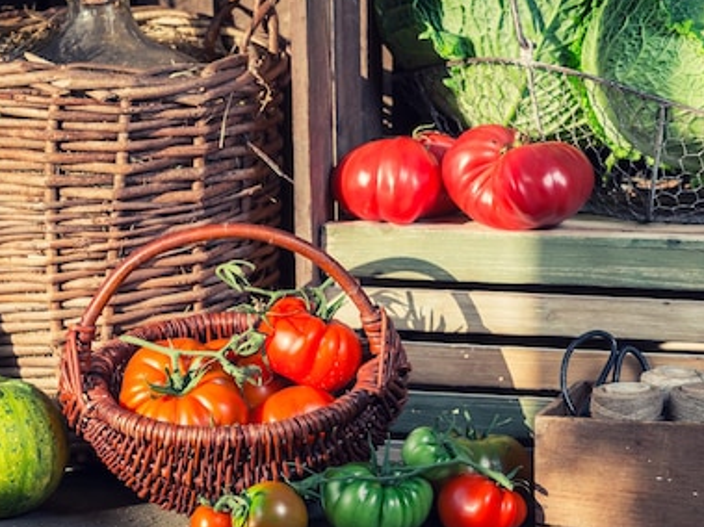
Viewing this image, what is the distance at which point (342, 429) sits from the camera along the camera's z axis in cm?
433

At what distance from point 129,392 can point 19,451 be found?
29cm

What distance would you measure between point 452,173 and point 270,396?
83 cm

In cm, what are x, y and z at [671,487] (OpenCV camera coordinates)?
(71, 50, 422)

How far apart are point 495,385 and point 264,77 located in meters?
1.02

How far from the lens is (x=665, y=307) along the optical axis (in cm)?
463

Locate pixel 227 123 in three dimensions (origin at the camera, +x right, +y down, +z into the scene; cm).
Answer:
(-32, -36, 482)

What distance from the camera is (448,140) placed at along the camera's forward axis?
5108mm

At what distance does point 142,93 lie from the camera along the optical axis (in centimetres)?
460

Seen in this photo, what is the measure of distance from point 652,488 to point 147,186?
4.75 ft

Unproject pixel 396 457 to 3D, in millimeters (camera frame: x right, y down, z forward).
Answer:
(115, 500, 4860)

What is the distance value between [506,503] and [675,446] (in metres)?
0.40

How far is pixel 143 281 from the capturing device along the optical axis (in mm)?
4730

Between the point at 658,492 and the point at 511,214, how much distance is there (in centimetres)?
84

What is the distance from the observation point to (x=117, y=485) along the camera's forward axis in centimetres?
478

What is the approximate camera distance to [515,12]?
501 cm

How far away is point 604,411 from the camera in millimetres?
4238

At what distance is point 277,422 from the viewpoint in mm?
4224
